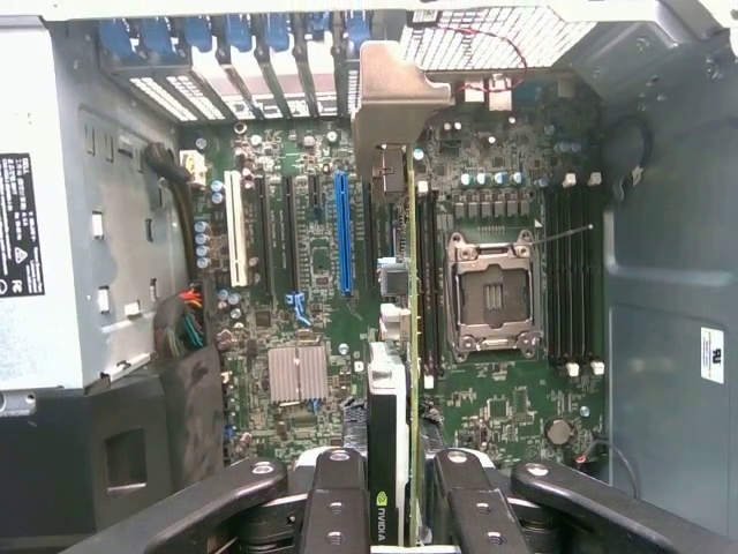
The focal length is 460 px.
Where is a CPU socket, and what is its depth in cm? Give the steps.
Pixel: (492, 300)
Opposite edges: (490, 244), (495, 350)
Size in pixels = sqrt((495 - 490)^2 + (350 - 244)^2) = 106 px
True size ≈ 8.4 cm
Depth = focal length * true size / size in pixels = 460 * 8.4 / 106 = 36.5 cm
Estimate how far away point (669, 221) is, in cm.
29.1
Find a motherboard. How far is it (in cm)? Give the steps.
Pixel: (306, 253)
Opposite edges: (218, 302), (601, 266)
Size in pixels = sqrt((601 - 218)^2 + (302 - 266)^2) = 385 px
True size ≈ 30.4 cm
Depth = focal length * true size / size in pixels = 460 * 30.4 / 385 = 36.3 cm
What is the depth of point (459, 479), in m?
0.095
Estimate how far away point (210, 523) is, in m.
0.083
